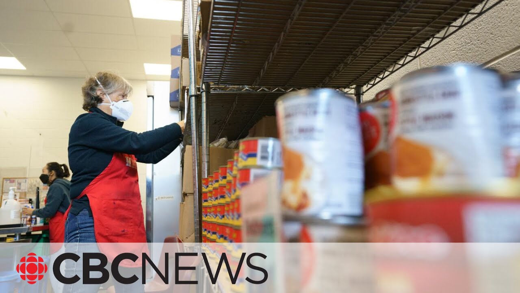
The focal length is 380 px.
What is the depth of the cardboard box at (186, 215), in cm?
211.1
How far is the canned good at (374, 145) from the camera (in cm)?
54.2
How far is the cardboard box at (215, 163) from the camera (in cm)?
200.2
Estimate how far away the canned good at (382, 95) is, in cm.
61.9
